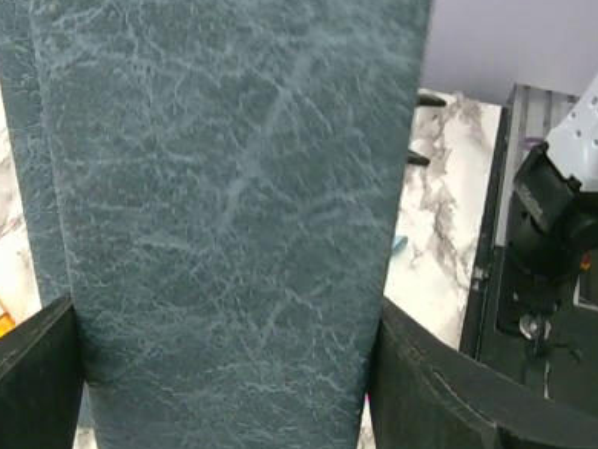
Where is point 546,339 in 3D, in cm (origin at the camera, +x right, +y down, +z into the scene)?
(23.7, 11.1, 59.3)

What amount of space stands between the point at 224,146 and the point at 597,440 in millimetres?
67

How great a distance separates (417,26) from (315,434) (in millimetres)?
89

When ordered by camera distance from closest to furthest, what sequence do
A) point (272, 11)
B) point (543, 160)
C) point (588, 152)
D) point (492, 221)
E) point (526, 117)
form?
point (272, 11) → point (588, 152) → point (543, 160) → point (492, 221) → point (526, 117)

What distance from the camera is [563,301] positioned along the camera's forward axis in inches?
24.67

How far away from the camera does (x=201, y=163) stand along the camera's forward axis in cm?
10.3

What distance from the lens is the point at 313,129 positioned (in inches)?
3.86

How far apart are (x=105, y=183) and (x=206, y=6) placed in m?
0.037

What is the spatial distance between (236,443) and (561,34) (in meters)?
0.787

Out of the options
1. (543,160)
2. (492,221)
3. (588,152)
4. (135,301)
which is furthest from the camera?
(492,221)

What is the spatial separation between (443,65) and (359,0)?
0.817 metres

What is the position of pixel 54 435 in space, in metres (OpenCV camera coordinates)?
(-0.048, 0.041, 0.113)

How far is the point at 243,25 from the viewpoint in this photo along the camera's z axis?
0.297ft

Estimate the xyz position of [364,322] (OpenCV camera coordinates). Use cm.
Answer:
(1.3, 1.9, 11.8)

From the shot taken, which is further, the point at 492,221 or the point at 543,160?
the point at 492,221

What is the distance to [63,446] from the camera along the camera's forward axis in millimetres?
118

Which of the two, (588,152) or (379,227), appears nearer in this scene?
(379,227)

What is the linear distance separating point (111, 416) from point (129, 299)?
38 mm

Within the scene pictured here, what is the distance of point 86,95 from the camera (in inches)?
3.87

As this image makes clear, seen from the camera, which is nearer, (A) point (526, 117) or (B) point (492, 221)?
(B) point (492, 221)

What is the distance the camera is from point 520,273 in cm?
64.0

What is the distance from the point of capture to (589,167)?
0.514m

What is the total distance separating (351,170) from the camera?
0.333 feet
